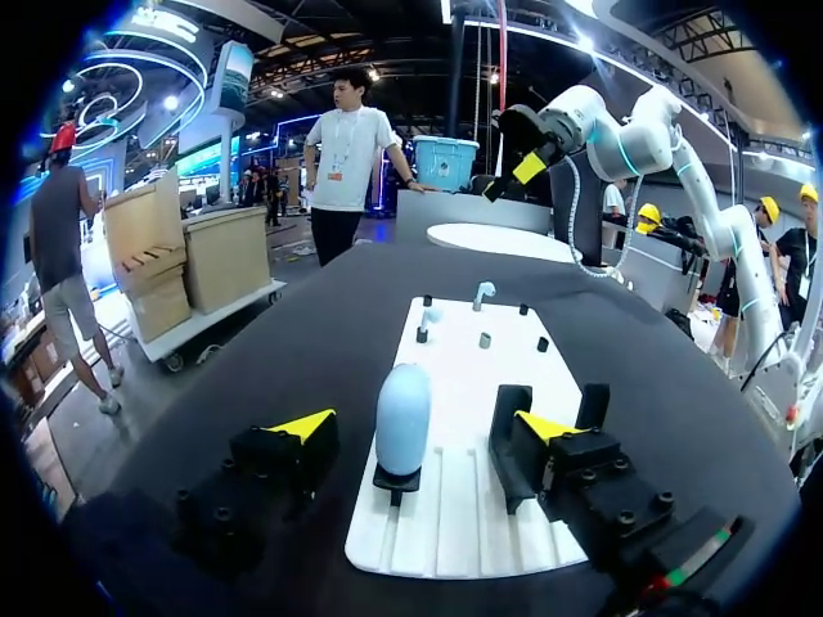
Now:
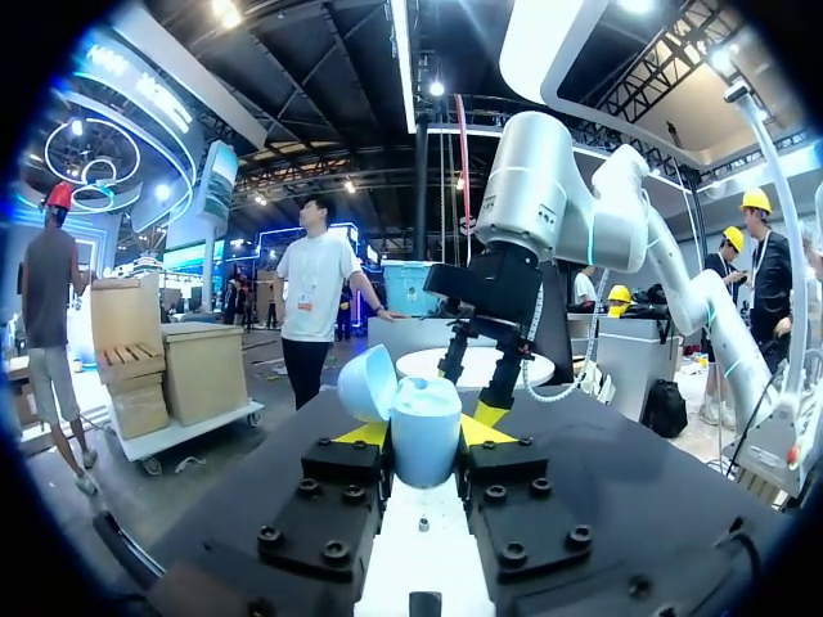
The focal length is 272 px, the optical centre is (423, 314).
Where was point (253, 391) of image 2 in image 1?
[275, 272]
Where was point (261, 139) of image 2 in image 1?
[278, 34]
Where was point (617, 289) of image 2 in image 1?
[648, 208]
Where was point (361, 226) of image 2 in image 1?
[387, 112]
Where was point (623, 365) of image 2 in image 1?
[643, 282]
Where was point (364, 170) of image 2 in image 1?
[390, 58]
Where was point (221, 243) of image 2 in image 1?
[237, 139]
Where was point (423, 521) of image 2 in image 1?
[487, 336]
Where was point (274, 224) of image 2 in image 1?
[292, 114]
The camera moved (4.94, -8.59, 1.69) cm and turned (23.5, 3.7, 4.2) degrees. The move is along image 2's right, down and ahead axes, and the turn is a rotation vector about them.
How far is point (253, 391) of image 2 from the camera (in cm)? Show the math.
Match in image 1: (275, 272)
Lens distortion: too large to triangulate
Depth by eye: about 235.2 cm
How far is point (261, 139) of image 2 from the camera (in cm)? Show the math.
Match in image 1: (278, 34)
Lens distortion: too large to triangulate
Depth by eye: about 278.4 cm
